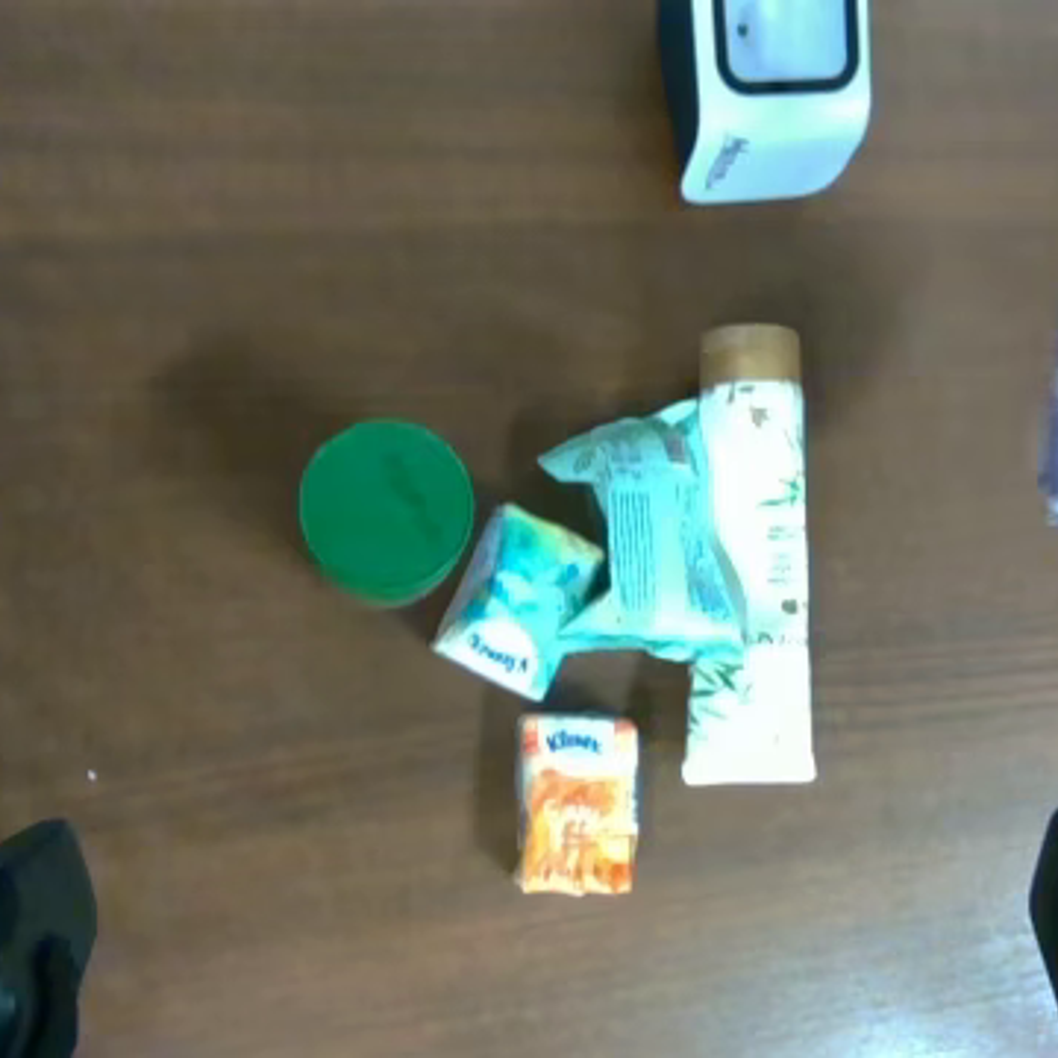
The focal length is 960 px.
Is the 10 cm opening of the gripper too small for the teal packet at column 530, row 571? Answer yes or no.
no
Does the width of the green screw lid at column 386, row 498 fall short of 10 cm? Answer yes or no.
yes
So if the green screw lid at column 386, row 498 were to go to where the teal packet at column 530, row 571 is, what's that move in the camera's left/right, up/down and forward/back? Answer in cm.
right: 5.2 cm; down: 3.0 cm; forward: 5.7 cm
